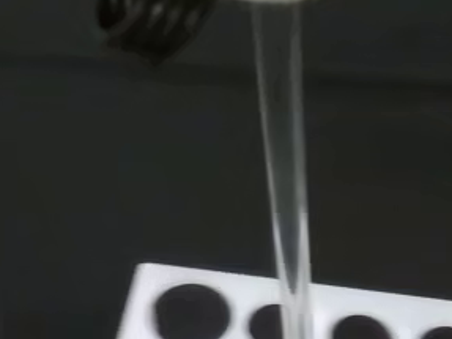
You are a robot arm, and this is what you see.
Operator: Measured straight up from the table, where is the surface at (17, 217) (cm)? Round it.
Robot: 0 centimeters
